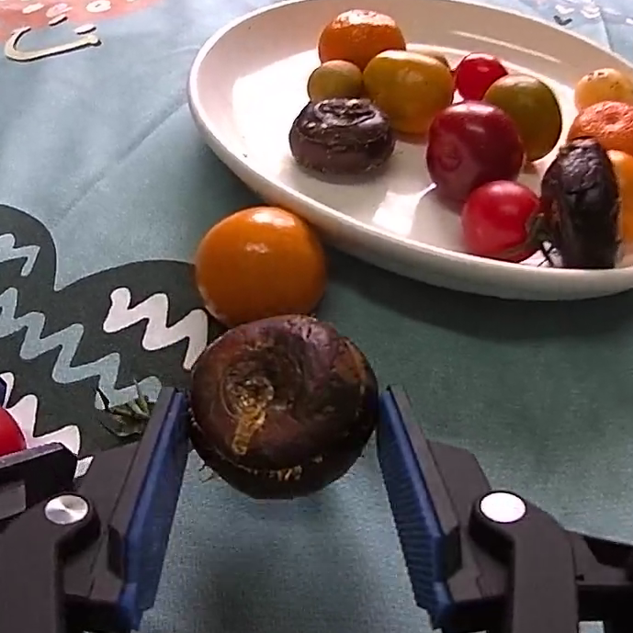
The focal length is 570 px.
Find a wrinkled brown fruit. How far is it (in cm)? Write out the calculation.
Pixel: (283, 406)
Edges: (190, 406), (375, 406)
Size in the image = 375 − 190 = 185 px
Actual size ≈ 4.0 cm
Depth = focal length × actual size / size in the image = 570 × 4.0 / 185 = 12.3 cm
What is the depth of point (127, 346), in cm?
17.5
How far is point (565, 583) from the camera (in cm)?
5.9
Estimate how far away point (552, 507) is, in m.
0.132
